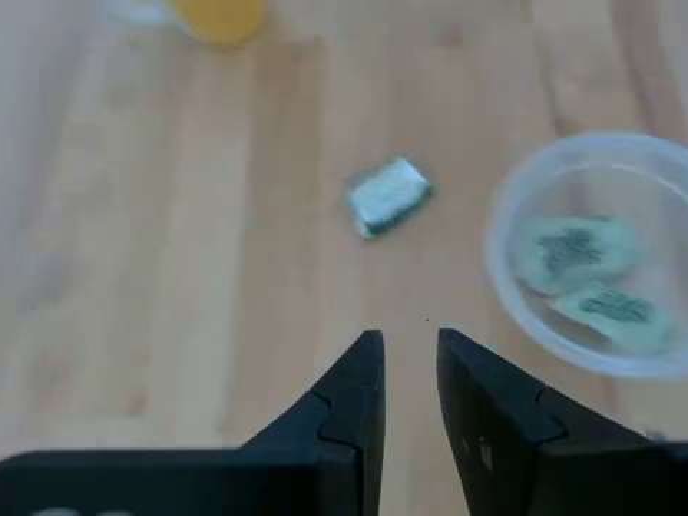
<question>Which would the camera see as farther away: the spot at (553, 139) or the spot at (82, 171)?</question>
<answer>I think the spot at (82, 171).</answer>
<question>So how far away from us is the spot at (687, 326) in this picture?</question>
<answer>Close to 8.4in.</answer>
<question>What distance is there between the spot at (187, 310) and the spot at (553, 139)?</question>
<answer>Just about 9.1in.</answer>
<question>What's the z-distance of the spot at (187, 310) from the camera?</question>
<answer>10.5in or so.</answer>
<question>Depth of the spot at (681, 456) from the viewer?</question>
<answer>Roughly 1.3in from the viewpoint.</answer>
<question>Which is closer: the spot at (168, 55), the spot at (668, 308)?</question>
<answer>Pretty sure it's the spot at (668, 308).</answer>
